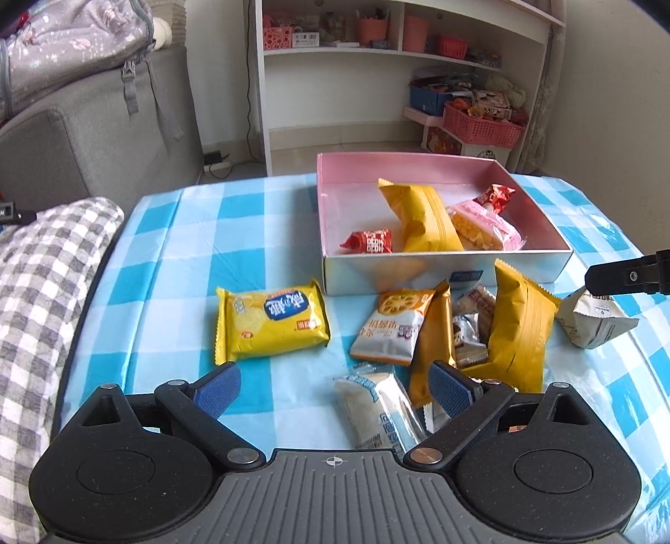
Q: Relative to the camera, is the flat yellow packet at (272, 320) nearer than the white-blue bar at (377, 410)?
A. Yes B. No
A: B
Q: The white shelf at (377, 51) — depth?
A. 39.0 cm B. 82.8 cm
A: B
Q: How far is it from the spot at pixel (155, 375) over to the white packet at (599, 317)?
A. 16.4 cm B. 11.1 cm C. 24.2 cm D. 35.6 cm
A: D
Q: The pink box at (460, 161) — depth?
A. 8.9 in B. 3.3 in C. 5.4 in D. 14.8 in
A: D
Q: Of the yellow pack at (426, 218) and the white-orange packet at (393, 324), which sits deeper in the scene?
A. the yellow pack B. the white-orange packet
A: A
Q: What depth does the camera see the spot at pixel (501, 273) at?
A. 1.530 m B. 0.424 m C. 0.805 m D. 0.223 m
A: D
